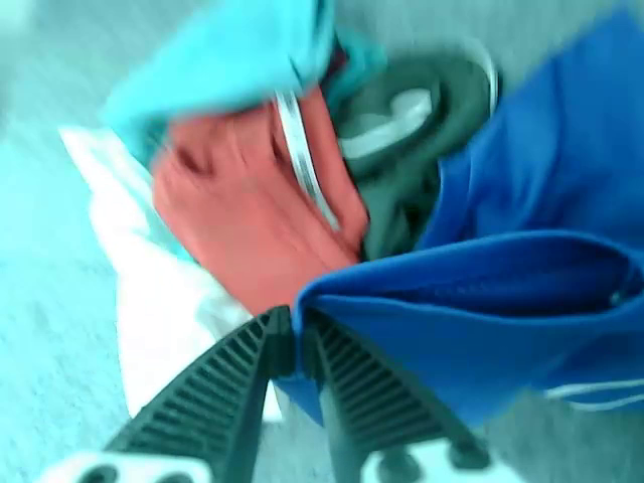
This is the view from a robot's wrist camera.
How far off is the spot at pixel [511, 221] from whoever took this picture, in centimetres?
About 24.2 centimetres.
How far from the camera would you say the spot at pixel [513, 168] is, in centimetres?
25.1 centimetres from the camera.
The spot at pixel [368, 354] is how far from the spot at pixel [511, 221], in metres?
The distance is about 0.168 metres.
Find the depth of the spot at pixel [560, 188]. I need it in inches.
It's roughly 9.7 inches from the lens.
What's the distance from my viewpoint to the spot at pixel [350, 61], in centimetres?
It's roughly 29.8 centimetres from the lens.
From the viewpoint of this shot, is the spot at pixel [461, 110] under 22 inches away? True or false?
True.
